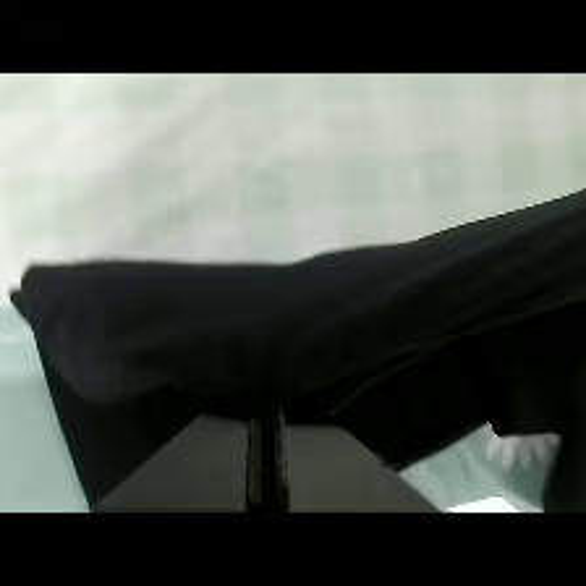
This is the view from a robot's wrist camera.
farther from camera (point (x=412, y=218) vs point (x=69, y=171)) = point (x=412, y=218)
Euclidean distance point (x=278, y=121) to point (x=69, y=171) = 5.9 inches
distant one of point (x=527, y=92), point (x=166, y=155) = point (x=527, y=92)
measured depth of point (x=414, y=187) = 19.1 inches
Distance (point (x=166, y=155), point (x=412, y=218)) = 7.6 inches
3D distance between point (x=35, y=388) and point (x=414, y=187) = 12.2 inches
range to point (x=35, y=388) = 15.9 inches
